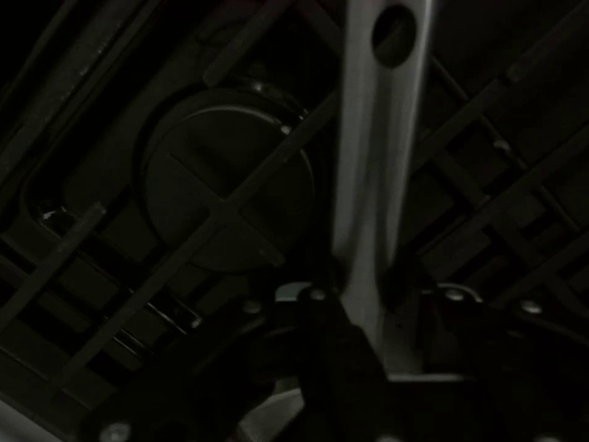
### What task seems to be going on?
handling a metal utensil over a stove

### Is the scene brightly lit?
No, the scene is very dark.

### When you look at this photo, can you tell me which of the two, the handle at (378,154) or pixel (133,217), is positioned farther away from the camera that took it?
Pixel (133,217).

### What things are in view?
stove burner, metal grates, metal handle with a hole, gripper fingers

